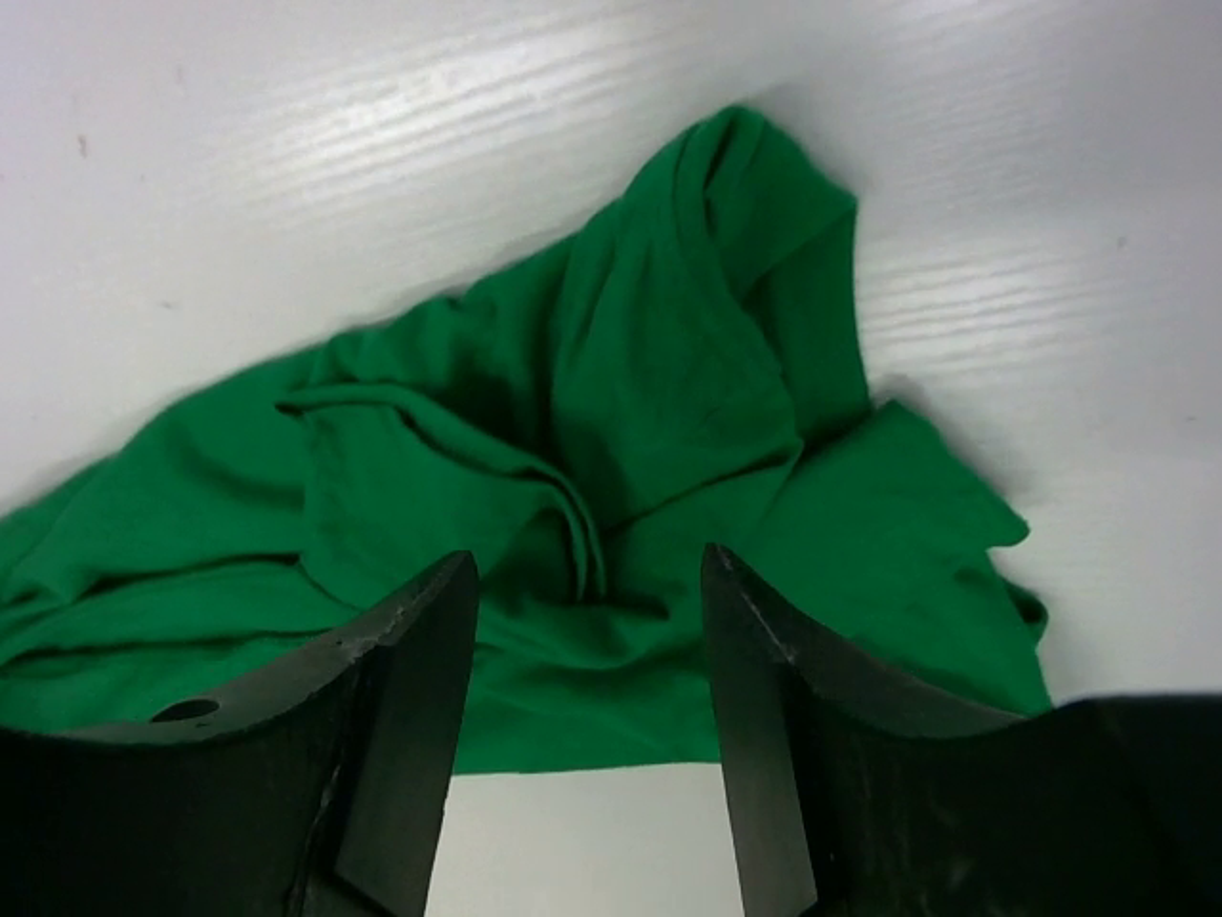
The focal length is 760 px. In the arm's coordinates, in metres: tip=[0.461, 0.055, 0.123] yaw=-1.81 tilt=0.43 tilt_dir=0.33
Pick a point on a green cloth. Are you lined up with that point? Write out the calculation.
Green cloth: at (638, 396)
Going straight down, the gripper lands at: (656, 410)
Error right in the picture ~ -0.005 m
Error up in the picture ~ 0.004 m
Picture right, in the arm's axes = (cos(yaw), sin(yaw)) = (cos(-1.81), sin(-1.81)) = (-0.237, -0.972)
Picture up, in the arm's axes = (-sin(yaw), cos(yaw)) = (0.972, -0.237)
Move = error right * picture right + error up * picture up = -0.005 * (-0.237, -0.972) + 0.004 * (0.972, -0.237) = (0.005, 0.004) m
Goal = tip + move = (0.461, 0.055) + (0.005, 0.004) = (0.466, 0.059) m
Distance to move = sqrt(0.005**2 + 0.004**2) = 0.006 m
Lined up (within 0.02 m)? 0.006 < 0.02, so yes
